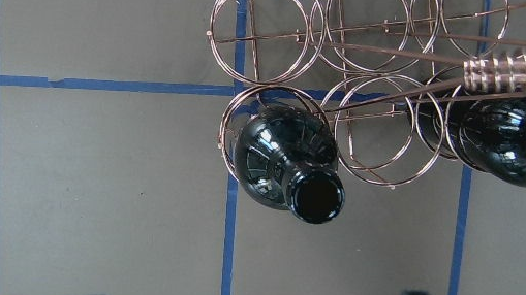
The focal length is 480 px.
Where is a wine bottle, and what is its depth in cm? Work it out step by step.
Pixel: (285, 150)
Opposite edges: (275, 208), (313, 114)
Span in pixels = sqrt((313 - 275)**2 + (208 - 114)**2) = 101 px
Real span ~ 7.0 cm
Distance = focal length * real span / span in pixels = 480 * 7.0 / 101 = 33.3 cm
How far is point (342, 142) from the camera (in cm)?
48.3
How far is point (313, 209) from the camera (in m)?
0.230
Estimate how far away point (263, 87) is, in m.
0.380
